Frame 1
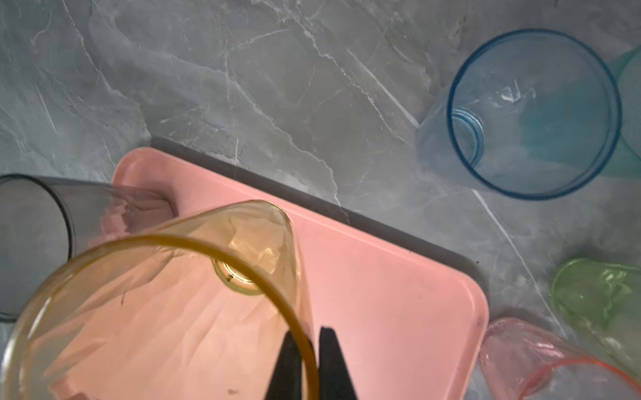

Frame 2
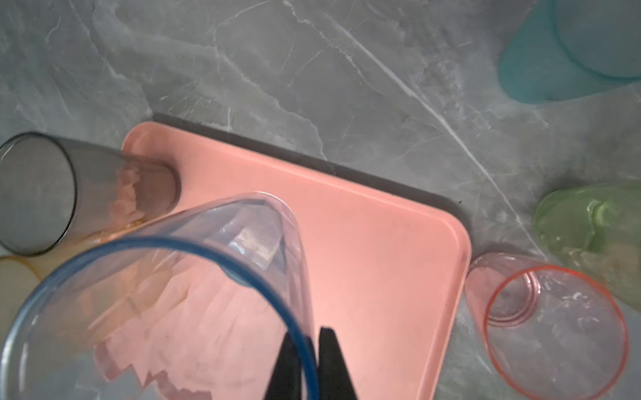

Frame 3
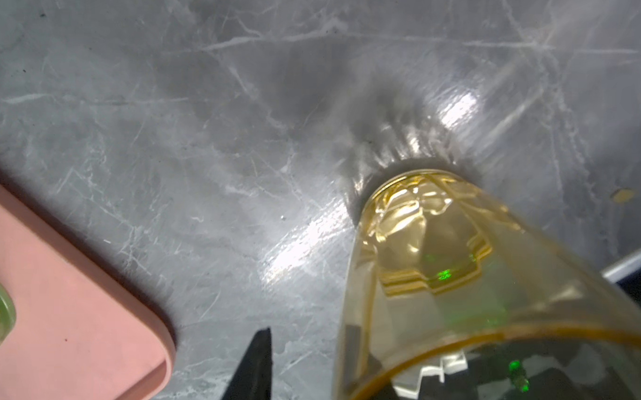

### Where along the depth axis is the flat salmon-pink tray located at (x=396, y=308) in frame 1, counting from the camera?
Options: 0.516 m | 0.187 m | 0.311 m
0.311 m

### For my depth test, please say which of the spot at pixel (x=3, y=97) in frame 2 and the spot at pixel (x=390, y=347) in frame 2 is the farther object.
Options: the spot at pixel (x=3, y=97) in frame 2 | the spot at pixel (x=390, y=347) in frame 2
the spot at pixel (x=3, y=97) in frame 2

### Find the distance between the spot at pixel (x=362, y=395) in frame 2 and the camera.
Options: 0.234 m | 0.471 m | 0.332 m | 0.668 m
0.332 m

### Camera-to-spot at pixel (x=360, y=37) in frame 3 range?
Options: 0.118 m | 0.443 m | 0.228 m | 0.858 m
0.118 m

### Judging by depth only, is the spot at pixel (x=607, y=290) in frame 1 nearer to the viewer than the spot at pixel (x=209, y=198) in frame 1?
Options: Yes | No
Yes

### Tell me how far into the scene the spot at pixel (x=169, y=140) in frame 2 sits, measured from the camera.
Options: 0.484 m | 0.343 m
0.343 m

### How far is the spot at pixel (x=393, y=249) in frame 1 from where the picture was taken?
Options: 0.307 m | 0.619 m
0.307 m

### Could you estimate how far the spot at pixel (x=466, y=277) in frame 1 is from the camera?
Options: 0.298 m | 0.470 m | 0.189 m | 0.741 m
0.298 m

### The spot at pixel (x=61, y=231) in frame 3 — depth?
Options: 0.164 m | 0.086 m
0.164 m

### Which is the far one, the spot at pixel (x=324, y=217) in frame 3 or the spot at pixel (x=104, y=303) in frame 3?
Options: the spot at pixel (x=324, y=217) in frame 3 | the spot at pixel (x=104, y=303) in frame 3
the spot at pixel (x=104, y=303) in frame 3

